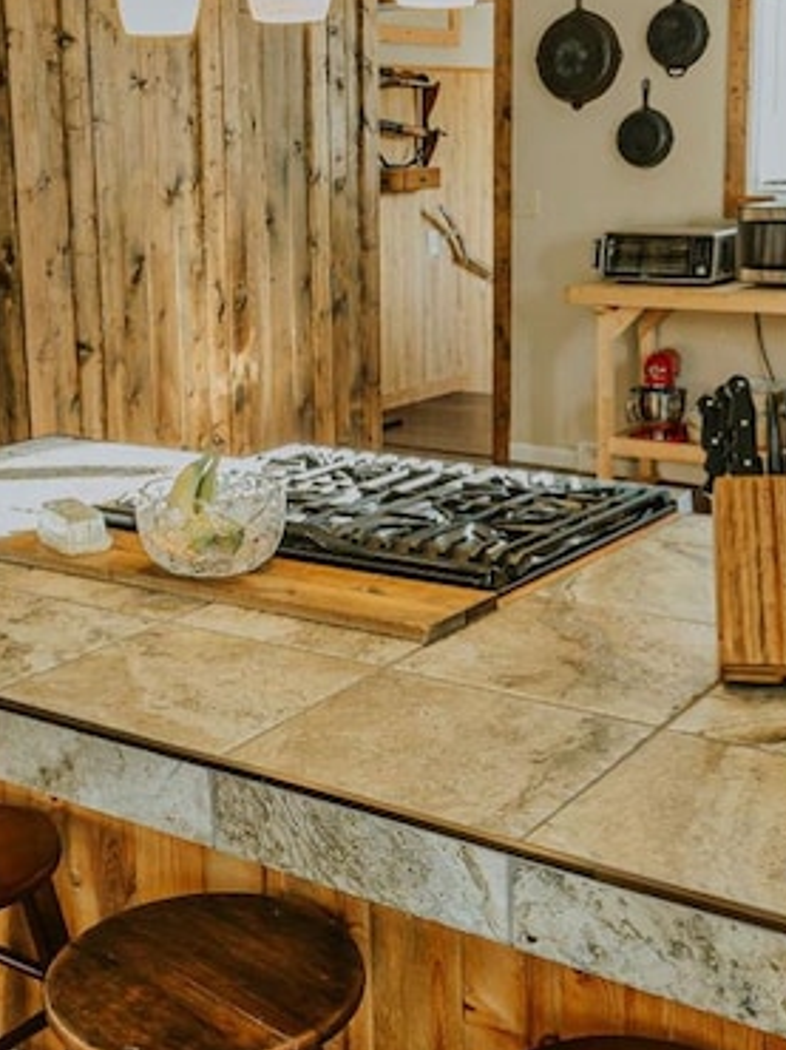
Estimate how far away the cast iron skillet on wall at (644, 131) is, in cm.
675.8
